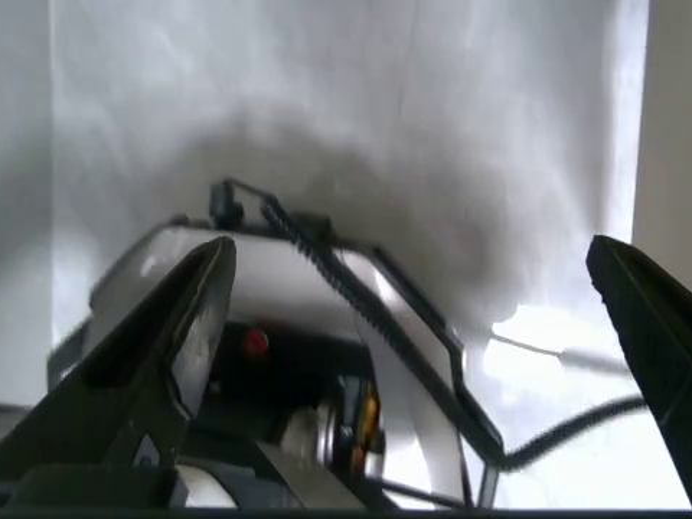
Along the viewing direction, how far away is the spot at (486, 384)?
about 0.734 m
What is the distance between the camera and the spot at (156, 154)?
about 0.764 m
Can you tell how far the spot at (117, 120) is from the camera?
about 0.765 m
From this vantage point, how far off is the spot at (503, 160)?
about 0.659 m
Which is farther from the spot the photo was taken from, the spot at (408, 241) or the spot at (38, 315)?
the spot at (38, 315)
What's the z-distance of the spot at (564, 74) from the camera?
about 0.621 m
